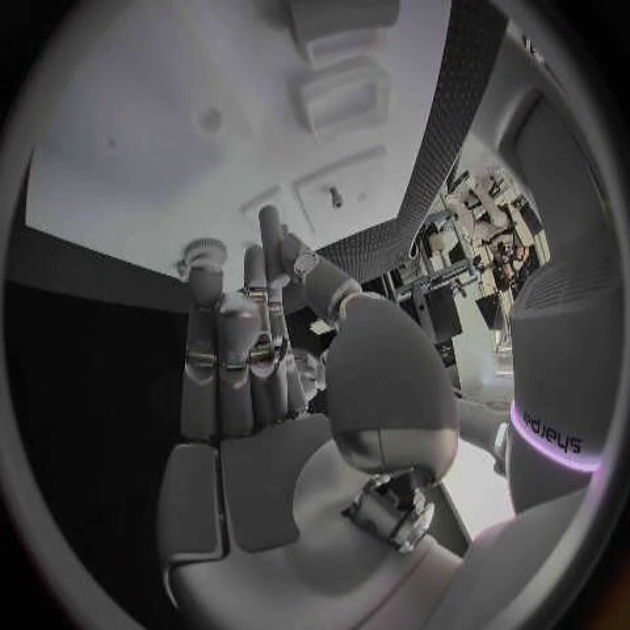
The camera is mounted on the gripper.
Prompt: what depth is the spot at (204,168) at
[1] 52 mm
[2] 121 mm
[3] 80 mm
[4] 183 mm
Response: 2

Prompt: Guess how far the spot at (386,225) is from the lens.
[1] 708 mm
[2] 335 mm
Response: 2

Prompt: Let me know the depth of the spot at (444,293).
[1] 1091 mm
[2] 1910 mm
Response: 1

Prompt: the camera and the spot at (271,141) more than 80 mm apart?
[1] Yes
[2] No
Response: 1

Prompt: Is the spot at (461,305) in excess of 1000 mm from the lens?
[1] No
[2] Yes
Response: 2

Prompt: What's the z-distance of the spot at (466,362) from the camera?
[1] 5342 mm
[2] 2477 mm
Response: 2

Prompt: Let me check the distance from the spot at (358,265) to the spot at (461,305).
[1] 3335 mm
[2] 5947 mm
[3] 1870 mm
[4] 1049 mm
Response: 1

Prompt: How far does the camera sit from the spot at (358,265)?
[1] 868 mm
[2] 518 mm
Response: 2

